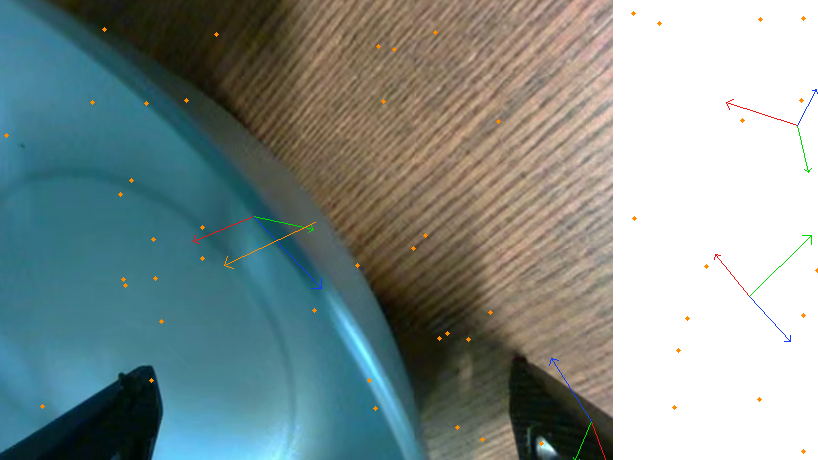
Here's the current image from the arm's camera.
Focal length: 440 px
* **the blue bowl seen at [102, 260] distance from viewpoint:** 0.124 m
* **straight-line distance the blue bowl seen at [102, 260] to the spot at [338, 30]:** 0.089 m
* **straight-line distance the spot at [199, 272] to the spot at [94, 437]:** 0.048 m
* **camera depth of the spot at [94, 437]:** 0.072 m
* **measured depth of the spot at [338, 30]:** 0.085 m
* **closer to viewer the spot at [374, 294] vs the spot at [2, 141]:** the spot at [374, 294]
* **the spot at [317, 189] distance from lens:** 0.098 m
